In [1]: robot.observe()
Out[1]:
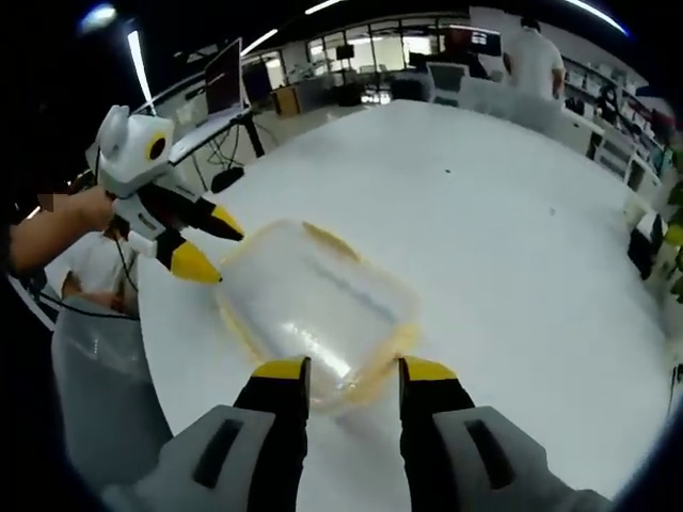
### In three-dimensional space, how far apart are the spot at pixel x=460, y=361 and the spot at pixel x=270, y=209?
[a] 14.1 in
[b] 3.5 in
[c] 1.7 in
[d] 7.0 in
a

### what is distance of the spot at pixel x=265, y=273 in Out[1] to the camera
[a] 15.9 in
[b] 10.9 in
b

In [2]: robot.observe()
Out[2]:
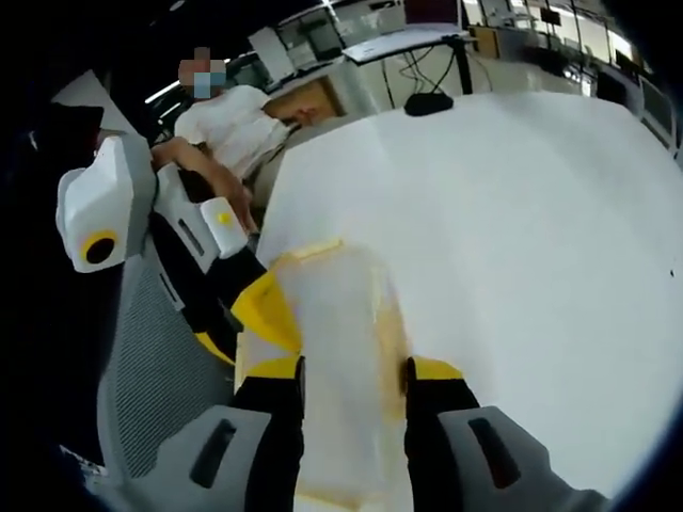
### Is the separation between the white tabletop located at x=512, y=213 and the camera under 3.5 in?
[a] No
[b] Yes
a

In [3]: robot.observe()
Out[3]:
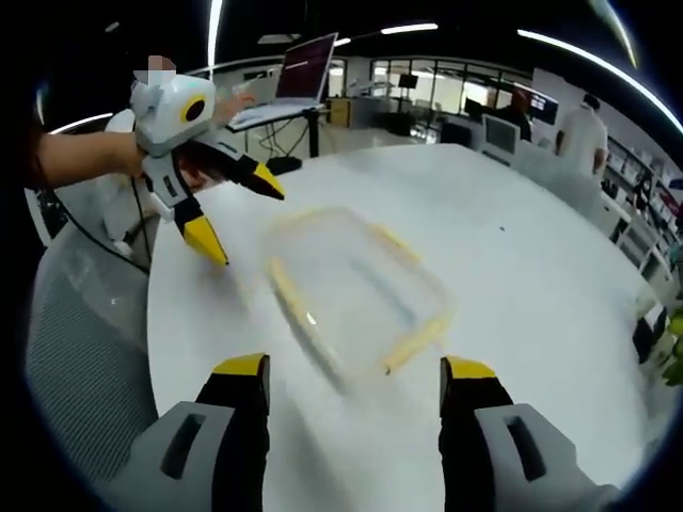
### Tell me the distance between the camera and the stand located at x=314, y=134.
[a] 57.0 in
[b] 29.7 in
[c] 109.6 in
b

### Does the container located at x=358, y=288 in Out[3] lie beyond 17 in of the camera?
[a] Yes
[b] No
b

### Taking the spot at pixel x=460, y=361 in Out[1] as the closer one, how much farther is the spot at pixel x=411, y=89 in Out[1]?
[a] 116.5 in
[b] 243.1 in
a

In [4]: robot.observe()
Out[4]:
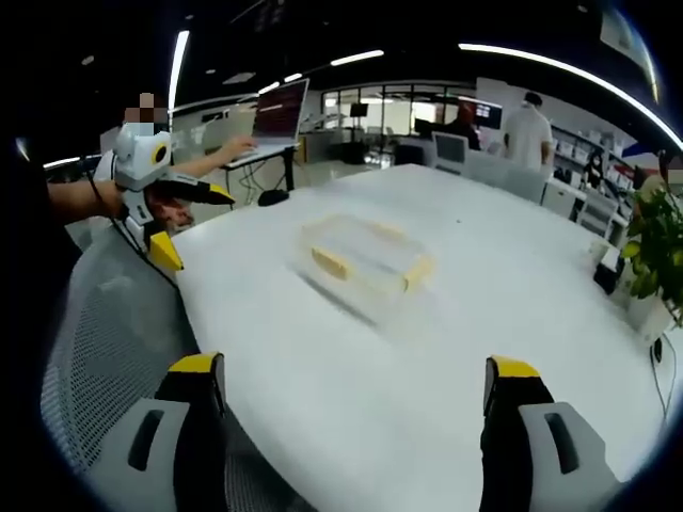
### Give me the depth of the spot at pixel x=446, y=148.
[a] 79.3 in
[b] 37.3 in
a

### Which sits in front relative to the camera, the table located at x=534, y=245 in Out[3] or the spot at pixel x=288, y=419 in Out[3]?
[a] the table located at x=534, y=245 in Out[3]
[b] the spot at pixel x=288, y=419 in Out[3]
b

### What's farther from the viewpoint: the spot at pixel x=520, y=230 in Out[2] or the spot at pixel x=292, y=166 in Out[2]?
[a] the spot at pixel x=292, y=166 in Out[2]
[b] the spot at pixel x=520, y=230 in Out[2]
a

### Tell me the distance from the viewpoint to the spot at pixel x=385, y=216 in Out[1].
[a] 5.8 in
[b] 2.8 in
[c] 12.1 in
c

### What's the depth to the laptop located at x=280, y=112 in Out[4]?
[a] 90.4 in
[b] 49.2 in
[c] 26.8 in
c

